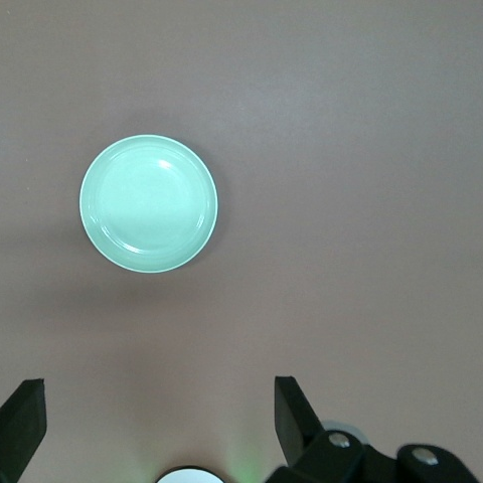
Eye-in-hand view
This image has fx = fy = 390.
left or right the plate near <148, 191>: left
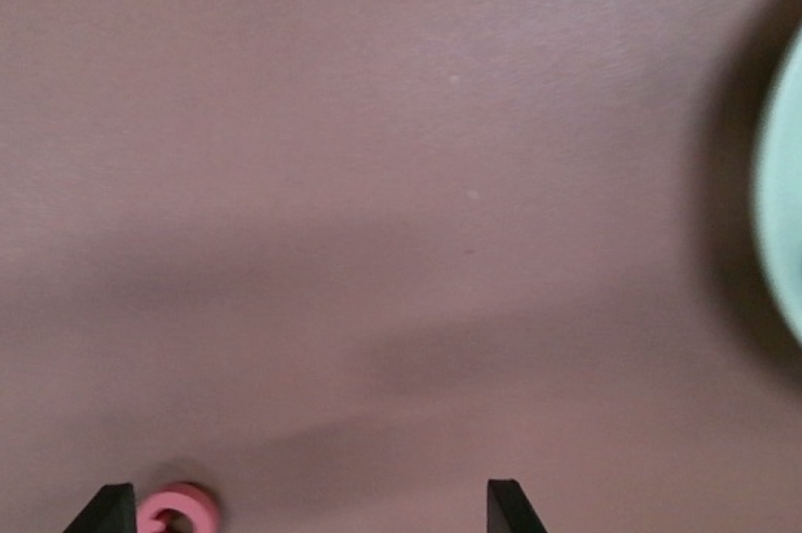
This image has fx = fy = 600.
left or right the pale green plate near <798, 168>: right
